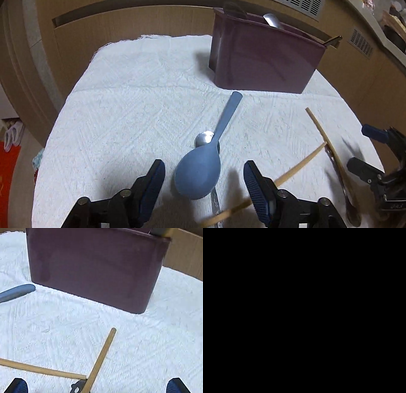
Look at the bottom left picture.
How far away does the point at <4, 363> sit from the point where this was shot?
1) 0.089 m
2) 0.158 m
2) 0.158 m
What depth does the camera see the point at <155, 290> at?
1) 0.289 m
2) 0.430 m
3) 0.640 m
1) 0.289 m
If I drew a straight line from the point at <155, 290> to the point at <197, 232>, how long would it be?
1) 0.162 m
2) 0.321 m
1) 0.162 m
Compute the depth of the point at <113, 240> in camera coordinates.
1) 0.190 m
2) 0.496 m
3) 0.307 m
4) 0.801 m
1) 0.190 m
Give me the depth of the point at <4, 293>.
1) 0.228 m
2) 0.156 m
1) 0.228 m
